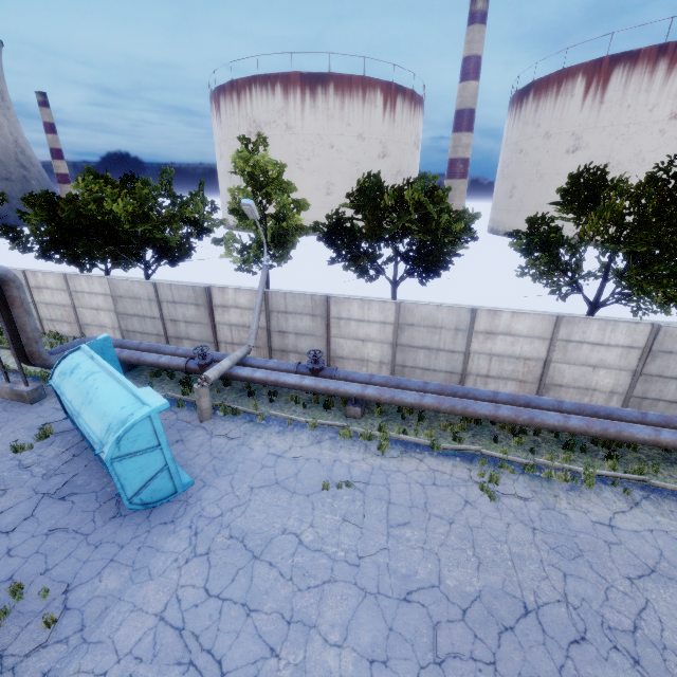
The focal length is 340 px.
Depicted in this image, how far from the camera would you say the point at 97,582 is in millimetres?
7090

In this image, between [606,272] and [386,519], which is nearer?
[386,519]

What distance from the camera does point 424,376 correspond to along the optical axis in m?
14.5

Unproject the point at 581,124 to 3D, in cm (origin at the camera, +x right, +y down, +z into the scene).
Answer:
(4449, -3925, 6203)

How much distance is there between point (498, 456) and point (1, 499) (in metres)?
14.1

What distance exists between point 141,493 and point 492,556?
8.50m

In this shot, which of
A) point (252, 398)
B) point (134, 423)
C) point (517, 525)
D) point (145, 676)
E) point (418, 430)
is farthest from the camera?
point (252, 398)

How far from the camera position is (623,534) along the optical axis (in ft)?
27.1

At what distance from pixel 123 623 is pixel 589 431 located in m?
12.7

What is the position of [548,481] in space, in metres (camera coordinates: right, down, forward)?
(6.09, 4.15, 9.81)

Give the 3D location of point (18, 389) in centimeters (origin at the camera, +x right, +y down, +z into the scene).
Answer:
(-1226, 197, 1297)

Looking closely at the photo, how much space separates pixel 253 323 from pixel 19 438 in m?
8.61

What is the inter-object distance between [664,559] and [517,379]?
6673 mm

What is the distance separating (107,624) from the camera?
6.39 m

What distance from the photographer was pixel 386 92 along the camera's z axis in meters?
71.4

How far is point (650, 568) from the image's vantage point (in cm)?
751

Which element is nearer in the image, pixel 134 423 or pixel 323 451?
pixel 134 423

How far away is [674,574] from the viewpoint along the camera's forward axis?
24.2 feet

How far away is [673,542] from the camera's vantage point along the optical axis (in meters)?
8.11

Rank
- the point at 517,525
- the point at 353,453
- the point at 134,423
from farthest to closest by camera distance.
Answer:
the point at 353,453
the point at 517,525
the point at 134,423

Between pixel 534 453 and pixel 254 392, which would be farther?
pixel 254 392

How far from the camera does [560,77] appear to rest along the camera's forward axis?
209 feet

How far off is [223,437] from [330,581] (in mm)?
5947
